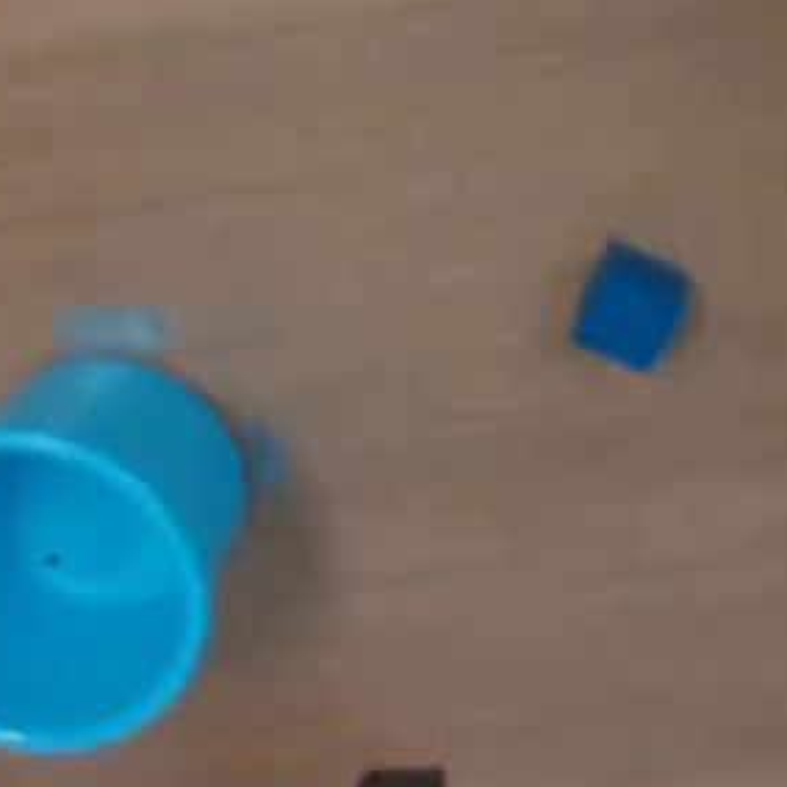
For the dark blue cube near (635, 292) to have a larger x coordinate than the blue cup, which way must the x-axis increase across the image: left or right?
Right

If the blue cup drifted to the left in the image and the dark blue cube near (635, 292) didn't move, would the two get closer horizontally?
No

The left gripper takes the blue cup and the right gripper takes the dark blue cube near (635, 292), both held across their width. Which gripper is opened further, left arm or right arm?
Left arm

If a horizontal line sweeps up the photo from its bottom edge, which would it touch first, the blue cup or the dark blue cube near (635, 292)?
The blue cup

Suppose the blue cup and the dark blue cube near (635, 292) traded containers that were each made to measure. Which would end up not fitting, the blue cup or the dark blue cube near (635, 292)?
The blue cup

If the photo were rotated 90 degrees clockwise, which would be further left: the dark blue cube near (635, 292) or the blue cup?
The blue cup

